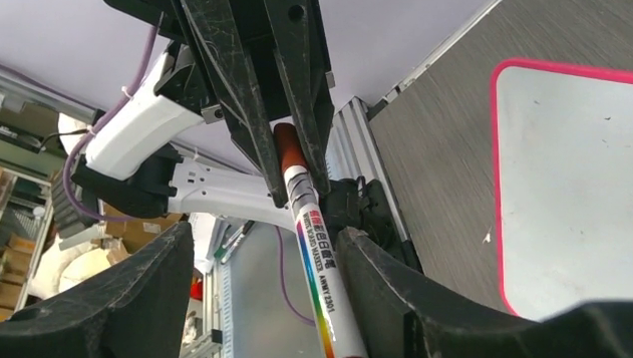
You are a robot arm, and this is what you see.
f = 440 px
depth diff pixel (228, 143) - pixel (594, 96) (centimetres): 61
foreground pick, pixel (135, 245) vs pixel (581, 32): pixel (581, 32)
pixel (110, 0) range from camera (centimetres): 29
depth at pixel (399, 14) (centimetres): 76
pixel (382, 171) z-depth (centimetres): 74
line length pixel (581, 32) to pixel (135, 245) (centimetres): 304
